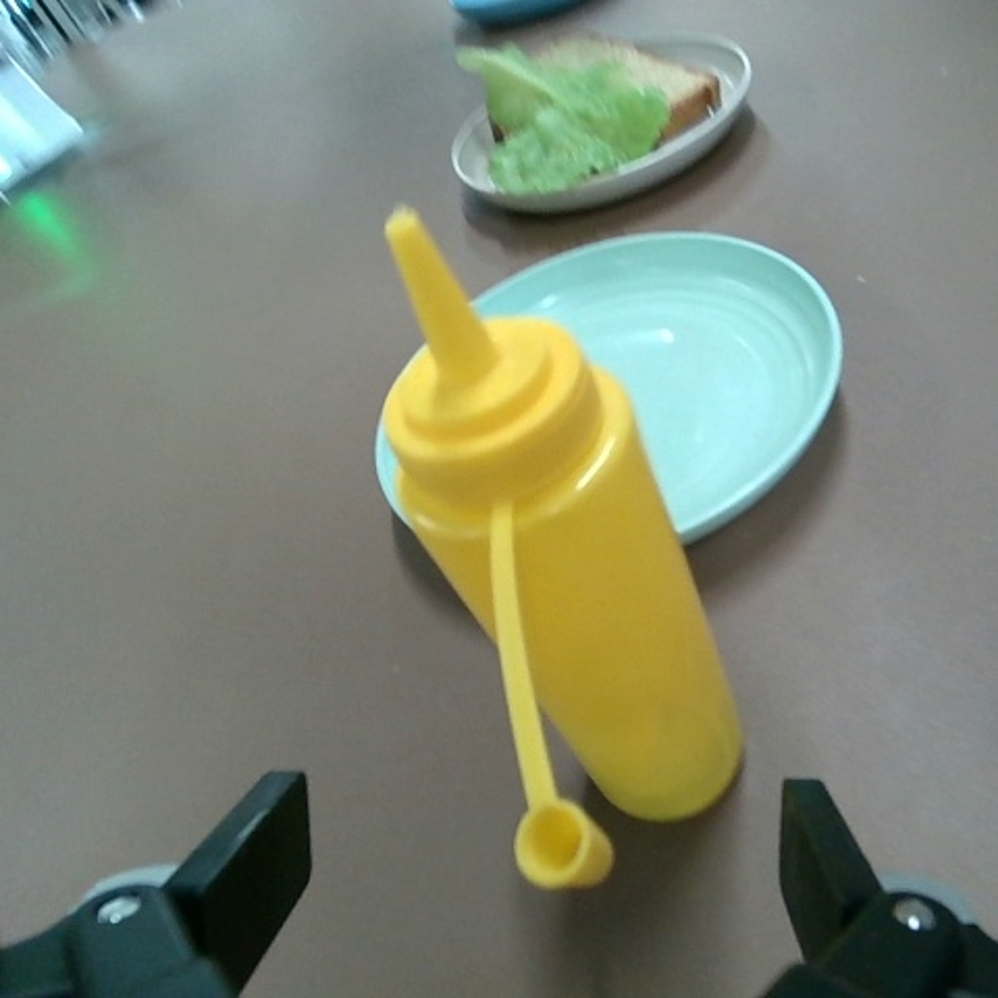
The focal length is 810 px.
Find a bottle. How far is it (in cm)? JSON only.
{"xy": [562, 564], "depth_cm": 14.3}
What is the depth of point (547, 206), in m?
0.480
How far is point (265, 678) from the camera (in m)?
0.313
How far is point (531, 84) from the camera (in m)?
0.503
